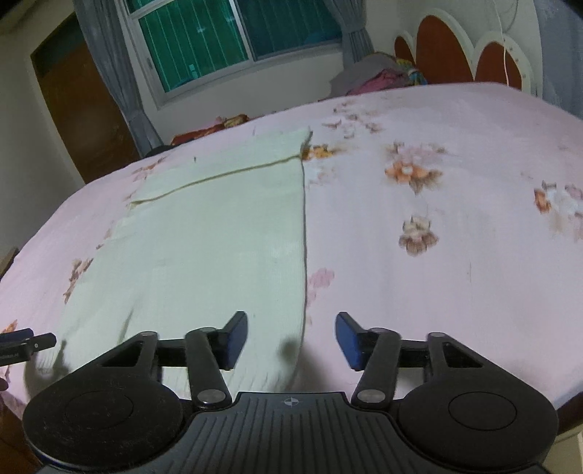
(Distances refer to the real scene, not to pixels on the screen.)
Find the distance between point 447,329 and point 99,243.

0.584m

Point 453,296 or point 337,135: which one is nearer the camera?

point 453,296

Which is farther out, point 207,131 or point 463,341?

point 207,131

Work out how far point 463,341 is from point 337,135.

0.454m

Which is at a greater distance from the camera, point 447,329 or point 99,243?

point 99,243

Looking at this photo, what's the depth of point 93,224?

0.534m

